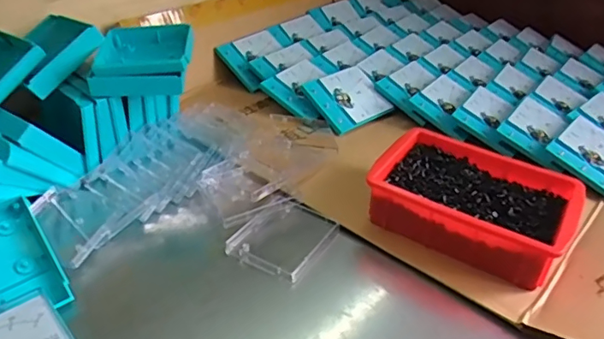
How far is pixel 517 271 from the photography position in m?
0.481

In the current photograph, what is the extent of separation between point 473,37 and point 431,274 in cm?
59.2

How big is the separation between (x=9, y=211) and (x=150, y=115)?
0.200m

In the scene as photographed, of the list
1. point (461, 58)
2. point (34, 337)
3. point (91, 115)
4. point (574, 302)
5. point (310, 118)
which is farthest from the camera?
point (461, 58)

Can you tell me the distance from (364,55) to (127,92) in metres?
0.410

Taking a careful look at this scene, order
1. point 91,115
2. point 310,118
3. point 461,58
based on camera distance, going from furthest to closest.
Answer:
point 461,58 → point 310,118 → point 91,115

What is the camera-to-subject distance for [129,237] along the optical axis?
1.820 feet

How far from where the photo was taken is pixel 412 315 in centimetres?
47.2

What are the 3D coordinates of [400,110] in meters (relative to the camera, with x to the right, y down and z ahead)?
(0.146, -0.088, 0.744)

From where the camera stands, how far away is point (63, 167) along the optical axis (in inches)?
22.94

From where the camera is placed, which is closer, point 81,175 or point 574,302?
point 574,302

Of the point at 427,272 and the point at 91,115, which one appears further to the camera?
the point at 91,115

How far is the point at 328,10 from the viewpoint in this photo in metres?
0.960

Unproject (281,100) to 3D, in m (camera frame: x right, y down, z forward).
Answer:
(-0.029, -0.100, 0.732)

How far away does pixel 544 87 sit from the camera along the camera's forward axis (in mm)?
779

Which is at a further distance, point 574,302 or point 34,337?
point 574,302

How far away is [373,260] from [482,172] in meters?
0.168

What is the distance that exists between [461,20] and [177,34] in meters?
0.613

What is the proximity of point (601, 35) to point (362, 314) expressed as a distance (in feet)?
2.872

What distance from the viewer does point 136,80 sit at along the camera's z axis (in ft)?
1.972

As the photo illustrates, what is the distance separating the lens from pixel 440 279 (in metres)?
0.499

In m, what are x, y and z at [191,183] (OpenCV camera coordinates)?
(-0.130, 0.016, 0.602)

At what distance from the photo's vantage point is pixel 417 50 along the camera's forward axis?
0.881m
